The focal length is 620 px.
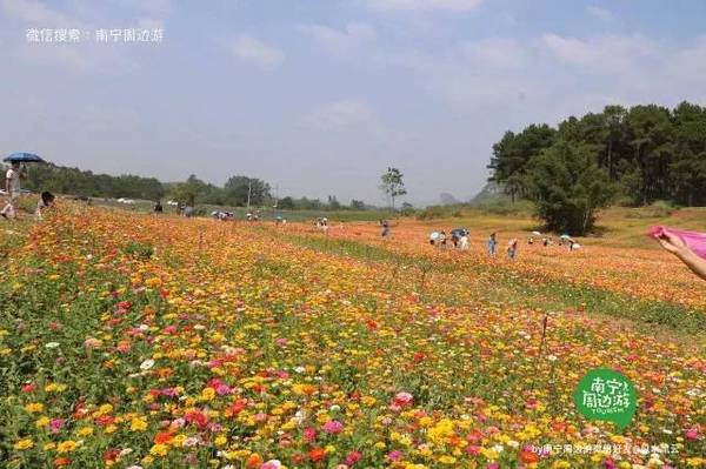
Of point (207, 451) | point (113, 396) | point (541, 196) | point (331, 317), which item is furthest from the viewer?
point (541, 196)

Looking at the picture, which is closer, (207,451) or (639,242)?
(207,451)

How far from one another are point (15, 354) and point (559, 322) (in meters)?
8.70

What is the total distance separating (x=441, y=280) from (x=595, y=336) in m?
6.45

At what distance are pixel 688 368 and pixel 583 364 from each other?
1.80 meters

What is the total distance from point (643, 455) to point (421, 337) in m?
3.66

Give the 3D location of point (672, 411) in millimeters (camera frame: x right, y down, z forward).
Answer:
(3095, 1721, 6047)

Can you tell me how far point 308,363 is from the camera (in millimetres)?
6164

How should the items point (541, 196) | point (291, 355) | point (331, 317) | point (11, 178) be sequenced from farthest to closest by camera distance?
point (541, 196) > point (11, 178) > point (331, 317) > point (291, 355)

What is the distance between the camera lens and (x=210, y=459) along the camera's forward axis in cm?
409

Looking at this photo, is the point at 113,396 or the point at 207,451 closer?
the point at 207,451

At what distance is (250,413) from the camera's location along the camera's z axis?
4.52m

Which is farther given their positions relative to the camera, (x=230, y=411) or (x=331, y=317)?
(x=331, y=317)

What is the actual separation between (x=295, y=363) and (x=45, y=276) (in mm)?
4180

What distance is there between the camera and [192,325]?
6.76 meters

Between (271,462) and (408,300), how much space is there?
725 cm

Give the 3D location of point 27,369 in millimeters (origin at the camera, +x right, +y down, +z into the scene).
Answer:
(-2987, 1242, 5730)

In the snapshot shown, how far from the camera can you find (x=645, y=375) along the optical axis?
750 centimetres

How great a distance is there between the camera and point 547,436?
4848 millimetres

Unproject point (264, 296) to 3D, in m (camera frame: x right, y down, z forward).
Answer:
(-1.27, 0.89, 8.90)

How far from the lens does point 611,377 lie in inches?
166

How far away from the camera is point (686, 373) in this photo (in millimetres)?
8188

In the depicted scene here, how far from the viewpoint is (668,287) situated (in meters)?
21.9
